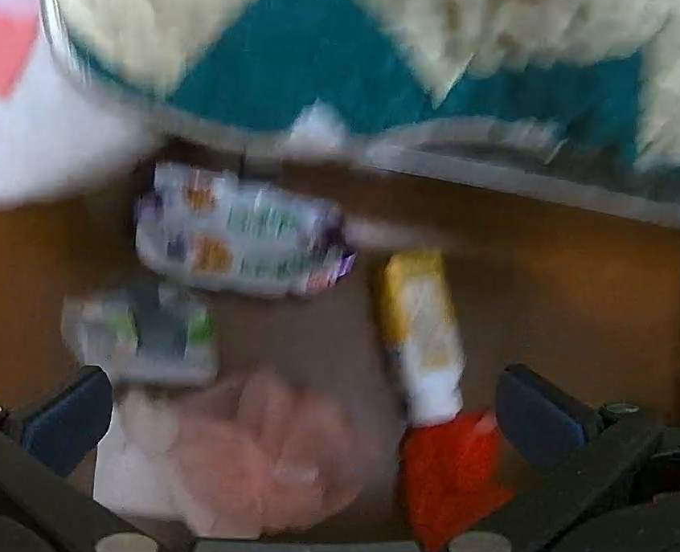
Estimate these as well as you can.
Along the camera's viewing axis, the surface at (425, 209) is 0.535 m out.
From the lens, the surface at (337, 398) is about 0.494 m away.
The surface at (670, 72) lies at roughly 0.220 m from the camera.
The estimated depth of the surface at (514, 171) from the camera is 0.422 m.
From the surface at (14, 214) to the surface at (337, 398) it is 0.320 m.
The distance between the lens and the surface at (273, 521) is 0.436 m.
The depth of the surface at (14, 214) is 0.470 m.
